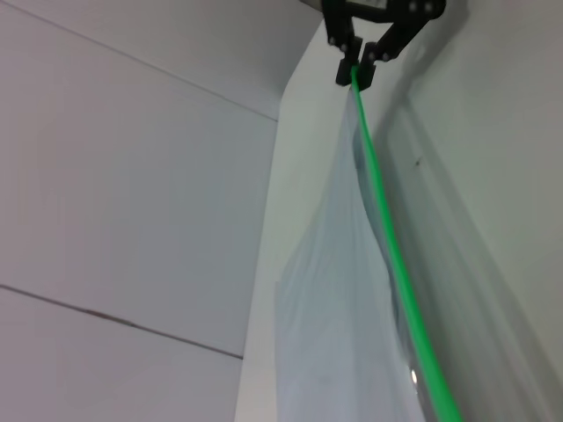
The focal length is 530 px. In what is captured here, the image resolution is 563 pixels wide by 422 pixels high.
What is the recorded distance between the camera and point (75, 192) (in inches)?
23.04

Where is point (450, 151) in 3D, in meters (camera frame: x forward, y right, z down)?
(0.301, 0.098, -0.035)

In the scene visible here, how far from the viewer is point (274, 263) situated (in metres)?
0.571

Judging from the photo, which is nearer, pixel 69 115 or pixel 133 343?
pixel 133 343

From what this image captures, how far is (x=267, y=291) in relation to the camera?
55.6cm

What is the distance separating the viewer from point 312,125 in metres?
0.619

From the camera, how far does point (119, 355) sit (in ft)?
1.653

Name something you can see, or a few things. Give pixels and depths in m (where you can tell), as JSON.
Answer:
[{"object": "zipper", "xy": [391, 238]}, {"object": "bag", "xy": [334, 300], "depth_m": 0.377}]

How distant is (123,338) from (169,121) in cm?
31.1

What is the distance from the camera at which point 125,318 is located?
1.730ft

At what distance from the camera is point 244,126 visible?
2.540 feet

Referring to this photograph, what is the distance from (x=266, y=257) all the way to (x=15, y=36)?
420 mm

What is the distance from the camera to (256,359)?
1.684 feet

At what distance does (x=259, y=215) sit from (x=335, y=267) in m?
0.297

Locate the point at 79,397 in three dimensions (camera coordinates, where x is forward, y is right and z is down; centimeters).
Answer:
(46.8, -17.0, 16.0)

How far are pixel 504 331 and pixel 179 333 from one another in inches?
15.07

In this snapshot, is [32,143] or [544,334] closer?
[544,334]

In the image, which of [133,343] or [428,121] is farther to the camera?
[133,343]
